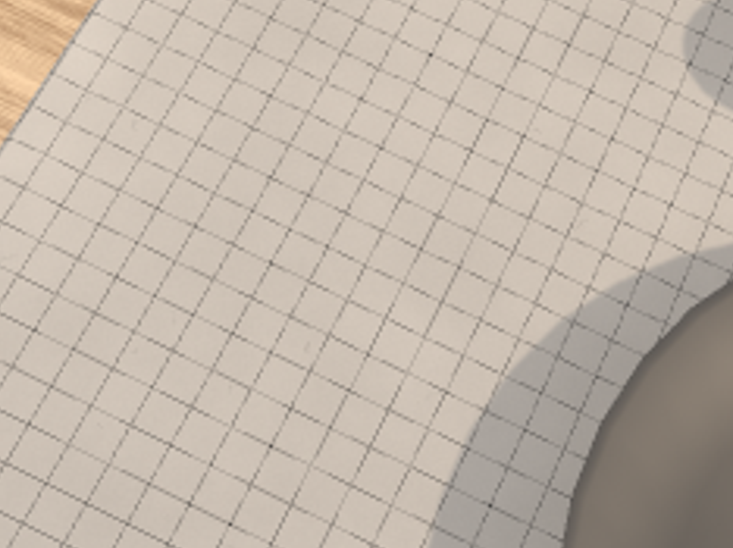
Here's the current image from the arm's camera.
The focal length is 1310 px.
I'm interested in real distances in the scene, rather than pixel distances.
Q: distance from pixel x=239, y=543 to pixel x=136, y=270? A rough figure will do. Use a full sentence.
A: The distance separating pixel x=239, y=543 and pixel x=136, y=270 is roughly 65 mm.
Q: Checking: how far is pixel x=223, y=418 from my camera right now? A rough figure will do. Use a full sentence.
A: The z-distance from the camera to pixel x=223, y=418 is 278 mm.
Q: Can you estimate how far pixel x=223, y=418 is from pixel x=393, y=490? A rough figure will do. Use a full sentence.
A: Taking depth into account, pixel x=393, y=490 and pixel x=223, y=418 are 39 mm apart.
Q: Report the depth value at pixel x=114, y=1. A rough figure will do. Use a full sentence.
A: In this image, the depth of pixel x=114, y=1 is roughly 316 mm.
